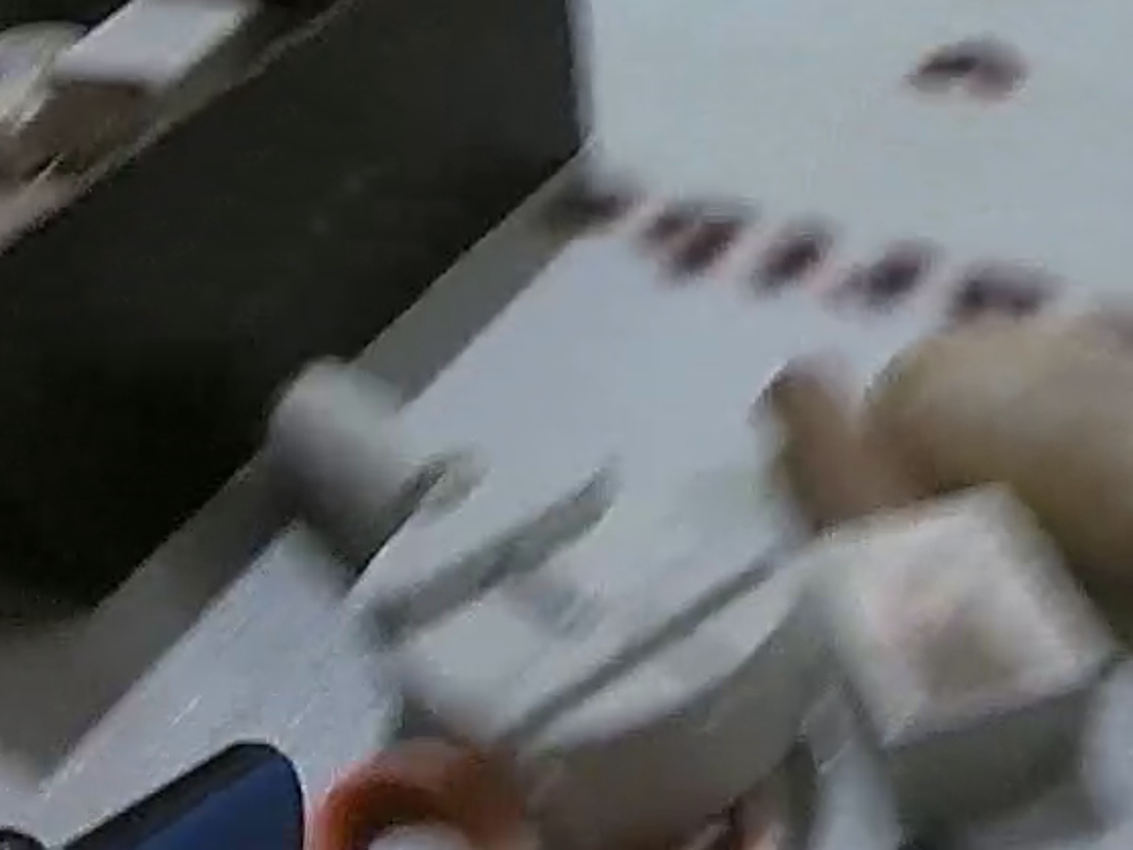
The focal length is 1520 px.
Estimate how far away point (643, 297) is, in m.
0.306
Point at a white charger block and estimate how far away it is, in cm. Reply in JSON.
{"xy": [975, 655], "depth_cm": 20.1}
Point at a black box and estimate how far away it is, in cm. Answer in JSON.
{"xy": [60, 397], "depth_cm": 21.9}
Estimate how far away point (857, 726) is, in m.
0.212
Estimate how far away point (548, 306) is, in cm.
30.5
